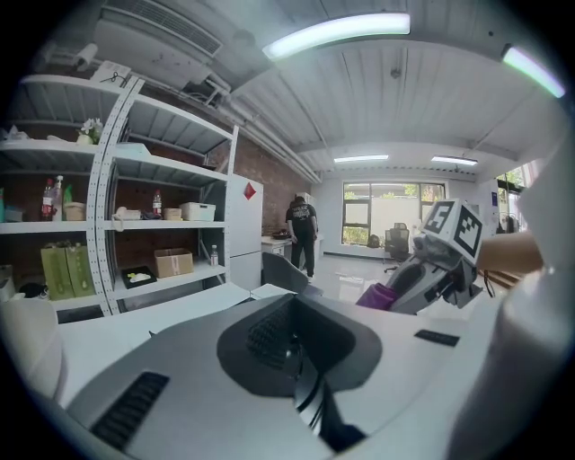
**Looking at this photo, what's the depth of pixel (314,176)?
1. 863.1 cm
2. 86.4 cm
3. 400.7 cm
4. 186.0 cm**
3

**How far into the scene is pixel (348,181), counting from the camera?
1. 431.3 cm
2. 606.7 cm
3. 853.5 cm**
1

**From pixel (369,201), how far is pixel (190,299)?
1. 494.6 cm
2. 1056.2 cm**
1

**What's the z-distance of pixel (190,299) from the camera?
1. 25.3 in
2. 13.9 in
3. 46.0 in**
2

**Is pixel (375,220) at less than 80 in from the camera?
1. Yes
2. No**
2

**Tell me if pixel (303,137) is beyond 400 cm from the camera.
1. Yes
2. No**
2

